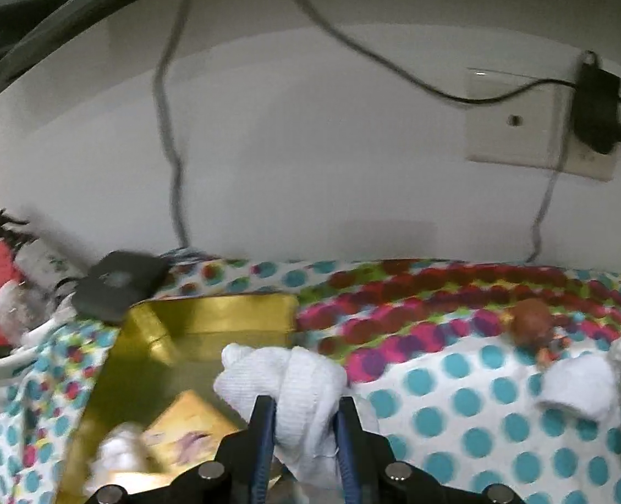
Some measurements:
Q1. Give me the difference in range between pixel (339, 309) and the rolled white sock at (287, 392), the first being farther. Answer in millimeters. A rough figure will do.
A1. 199mm

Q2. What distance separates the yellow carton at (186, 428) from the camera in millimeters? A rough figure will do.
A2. 187mm

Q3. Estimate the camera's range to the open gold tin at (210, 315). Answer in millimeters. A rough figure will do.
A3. 275mm

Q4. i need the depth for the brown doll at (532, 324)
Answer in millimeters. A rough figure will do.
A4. 221mm

